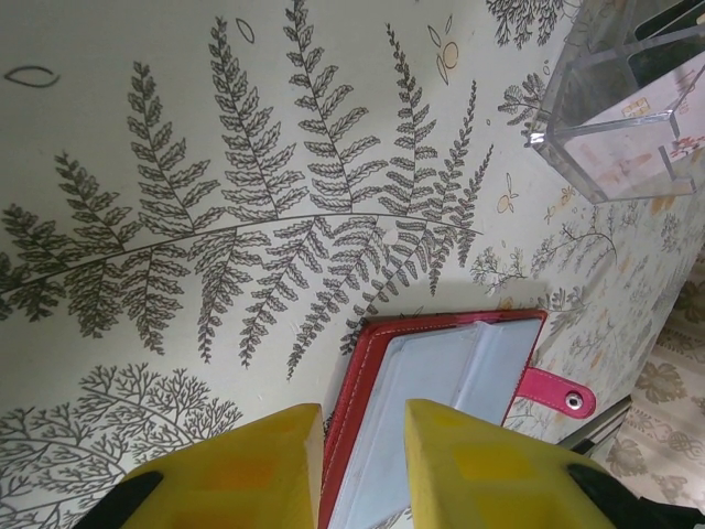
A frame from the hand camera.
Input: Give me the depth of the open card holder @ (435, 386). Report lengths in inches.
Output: about 7.1in
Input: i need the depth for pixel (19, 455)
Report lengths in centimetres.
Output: about 8.7cm
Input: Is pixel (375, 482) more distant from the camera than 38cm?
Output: no
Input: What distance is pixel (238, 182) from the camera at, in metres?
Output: about 0.098m
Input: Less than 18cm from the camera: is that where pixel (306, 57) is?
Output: yes
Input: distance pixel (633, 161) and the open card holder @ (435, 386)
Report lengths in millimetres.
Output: about 144mm
